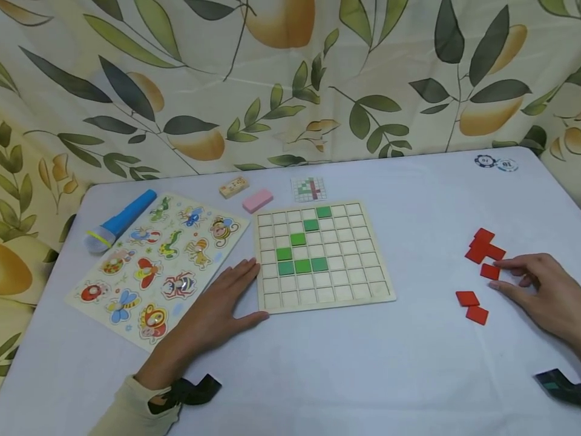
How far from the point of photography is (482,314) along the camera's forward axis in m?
0.448

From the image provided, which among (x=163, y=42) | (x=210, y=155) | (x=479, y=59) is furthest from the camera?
(x=210, y=155)

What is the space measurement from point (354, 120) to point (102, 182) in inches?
23.18

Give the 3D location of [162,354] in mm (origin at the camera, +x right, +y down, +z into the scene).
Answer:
(-176, 207, 390)

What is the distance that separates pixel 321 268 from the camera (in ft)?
1.664

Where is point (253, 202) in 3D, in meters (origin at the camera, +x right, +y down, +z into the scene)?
(-0.076, -0.037, 0.598)

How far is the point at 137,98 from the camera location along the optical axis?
471 millimetres

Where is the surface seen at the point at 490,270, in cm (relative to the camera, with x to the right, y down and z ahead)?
(32.8, 9.6, 49.1)

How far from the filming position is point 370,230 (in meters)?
0.547

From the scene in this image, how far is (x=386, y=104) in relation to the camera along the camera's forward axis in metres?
0.529

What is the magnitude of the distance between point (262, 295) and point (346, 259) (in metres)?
0.162

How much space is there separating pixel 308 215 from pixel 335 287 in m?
0.167

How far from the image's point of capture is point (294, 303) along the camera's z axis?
474 mm

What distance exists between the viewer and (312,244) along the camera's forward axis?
1.758 ft

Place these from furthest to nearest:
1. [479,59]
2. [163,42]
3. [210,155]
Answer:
[210,155] → [479,59] → [163,42]

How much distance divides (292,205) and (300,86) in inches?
9.44

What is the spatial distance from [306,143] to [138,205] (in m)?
0.385

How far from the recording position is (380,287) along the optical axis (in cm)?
48.3

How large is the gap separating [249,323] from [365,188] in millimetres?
366

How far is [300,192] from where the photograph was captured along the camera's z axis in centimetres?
61.2

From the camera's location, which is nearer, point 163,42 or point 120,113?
point 163,42

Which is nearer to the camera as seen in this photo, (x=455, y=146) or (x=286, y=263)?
(x=286, y=263)

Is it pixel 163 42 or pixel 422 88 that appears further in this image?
pixel 422 88
